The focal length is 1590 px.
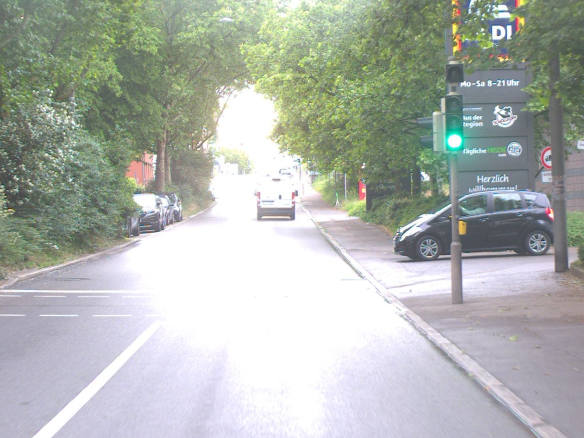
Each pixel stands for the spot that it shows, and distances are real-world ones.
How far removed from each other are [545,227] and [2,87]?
501 inches

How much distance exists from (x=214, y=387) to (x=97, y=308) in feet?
31.0

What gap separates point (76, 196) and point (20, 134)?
10.1 feet

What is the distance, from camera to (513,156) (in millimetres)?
43658

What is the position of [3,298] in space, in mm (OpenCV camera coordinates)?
(-4411, 1206, 24304)

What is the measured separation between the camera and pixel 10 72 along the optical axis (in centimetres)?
3464

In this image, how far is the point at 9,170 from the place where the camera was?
3438 cm

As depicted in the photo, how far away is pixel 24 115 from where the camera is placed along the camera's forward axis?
40.9m

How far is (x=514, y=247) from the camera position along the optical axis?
120ft

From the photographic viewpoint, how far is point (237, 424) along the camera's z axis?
1090 centimetres

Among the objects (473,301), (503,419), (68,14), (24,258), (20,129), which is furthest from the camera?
(68,14)

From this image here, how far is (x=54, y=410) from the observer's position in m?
11.6

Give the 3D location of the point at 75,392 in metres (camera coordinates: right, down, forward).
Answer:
(-1.71, 1.36, 12.52)

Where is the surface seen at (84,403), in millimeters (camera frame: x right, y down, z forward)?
(-1570, 1391, 12033)

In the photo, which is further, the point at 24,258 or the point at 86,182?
the point at 86,182

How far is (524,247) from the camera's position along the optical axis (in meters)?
36.6

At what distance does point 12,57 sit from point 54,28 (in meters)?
6.45

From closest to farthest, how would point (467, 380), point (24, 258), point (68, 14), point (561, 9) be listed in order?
point (467, 380), point (561, 9), point (24, 258), point (68, 14)

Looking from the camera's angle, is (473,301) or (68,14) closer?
(473,301)

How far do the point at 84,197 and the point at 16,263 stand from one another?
20.8 feet

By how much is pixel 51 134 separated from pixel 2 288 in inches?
328

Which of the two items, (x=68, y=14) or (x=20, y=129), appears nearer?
(x=20, y=129)

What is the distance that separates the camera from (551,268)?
99.7 ft
